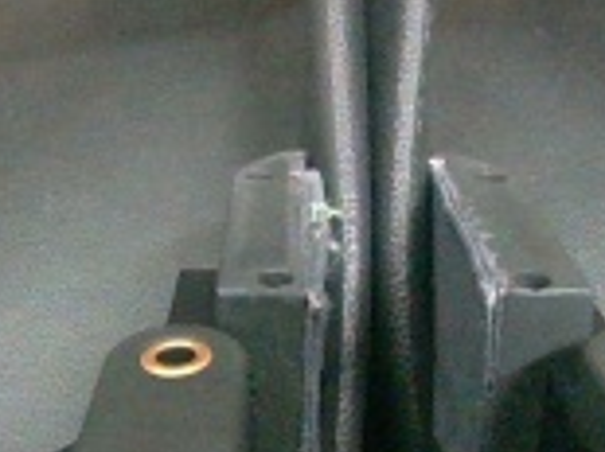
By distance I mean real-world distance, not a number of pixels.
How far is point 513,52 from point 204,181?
7.3 cm

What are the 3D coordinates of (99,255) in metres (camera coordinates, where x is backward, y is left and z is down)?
(-0.160, 0.038, 0.005)

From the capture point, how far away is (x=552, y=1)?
0.191 meters

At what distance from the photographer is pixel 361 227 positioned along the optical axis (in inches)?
4.14

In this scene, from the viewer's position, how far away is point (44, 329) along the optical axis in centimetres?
15.0

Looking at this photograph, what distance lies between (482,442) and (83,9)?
14.3 cm

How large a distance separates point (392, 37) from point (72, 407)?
0.076m

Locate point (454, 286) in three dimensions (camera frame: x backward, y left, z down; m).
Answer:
(-0.091, -0.016, 0.006)

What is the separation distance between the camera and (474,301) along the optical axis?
0.083m

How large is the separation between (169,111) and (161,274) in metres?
0.039

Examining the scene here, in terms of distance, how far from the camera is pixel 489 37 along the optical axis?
0.184m

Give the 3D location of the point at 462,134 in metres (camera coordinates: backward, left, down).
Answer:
(-0.170, -0.032, -0.018)

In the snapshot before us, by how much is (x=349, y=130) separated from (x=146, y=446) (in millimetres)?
61

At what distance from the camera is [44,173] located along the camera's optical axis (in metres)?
0.170

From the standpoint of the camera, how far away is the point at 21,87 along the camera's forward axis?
17.9cm

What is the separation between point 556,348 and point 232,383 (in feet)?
0.102

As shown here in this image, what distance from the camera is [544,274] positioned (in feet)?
0.264

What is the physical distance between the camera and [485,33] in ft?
0.607
